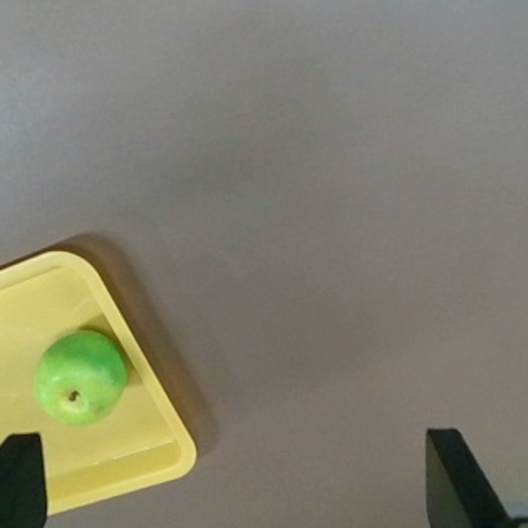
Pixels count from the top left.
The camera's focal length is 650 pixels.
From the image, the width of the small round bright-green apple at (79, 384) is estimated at 8cm.
